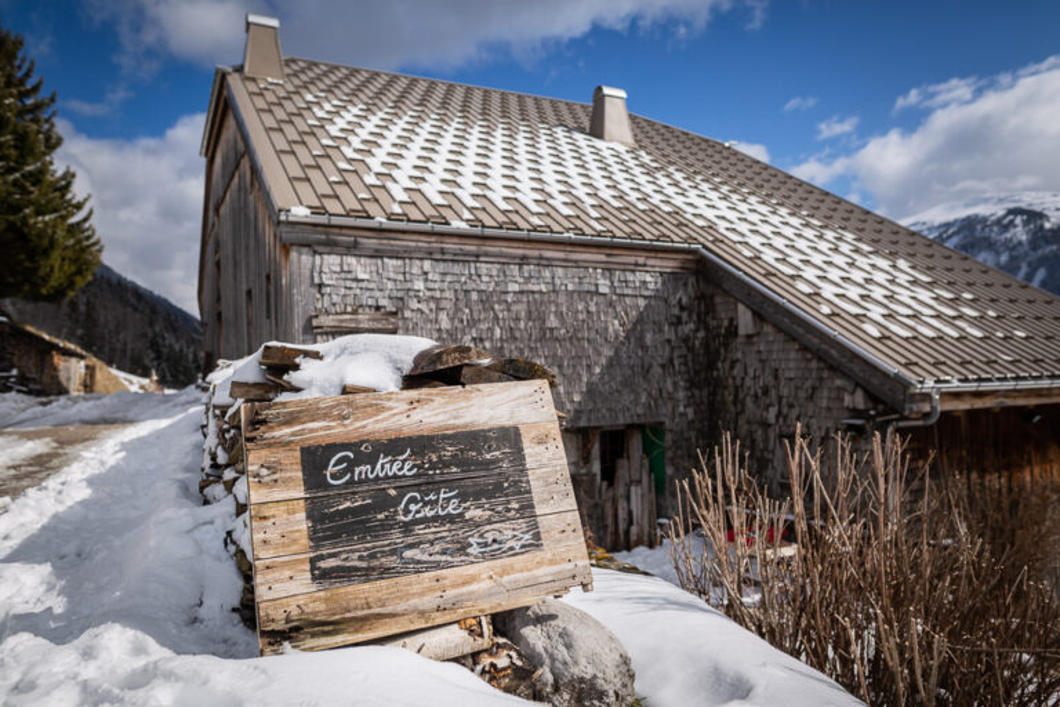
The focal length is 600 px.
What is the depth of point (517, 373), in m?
3.18
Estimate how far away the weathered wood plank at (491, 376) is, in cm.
312.1
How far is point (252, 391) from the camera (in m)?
3.45
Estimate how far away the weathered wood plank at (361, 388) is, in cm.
289.8
